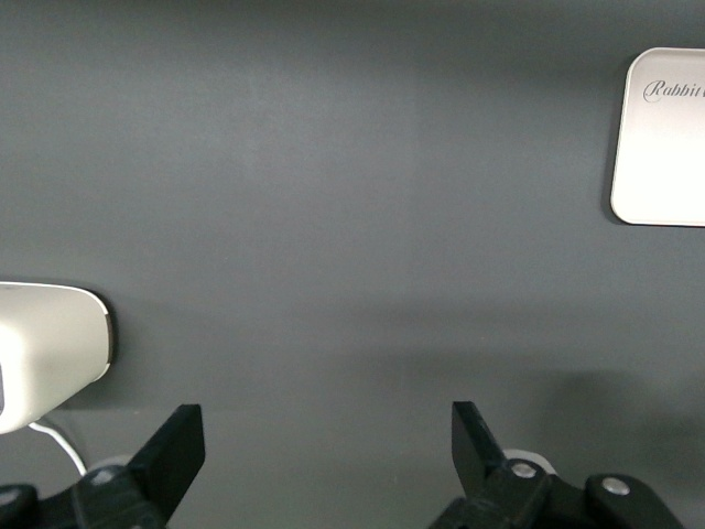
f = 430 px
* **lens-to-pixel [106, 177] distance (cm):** 56.1
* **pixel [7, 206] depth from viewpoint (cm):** 56.4
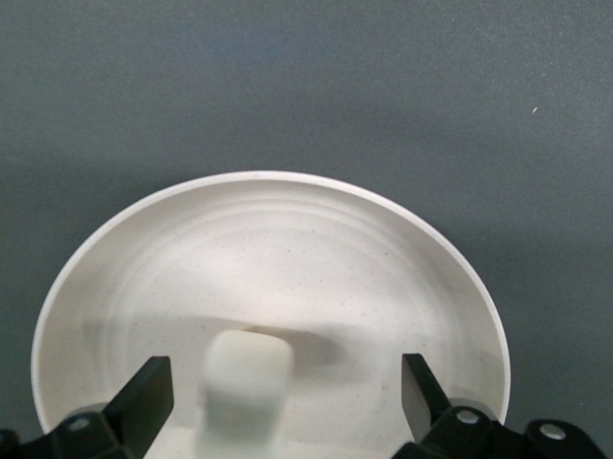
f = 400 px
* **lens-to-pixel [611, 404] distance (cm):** 19.6
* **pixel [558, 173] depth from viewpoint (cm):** 16.5
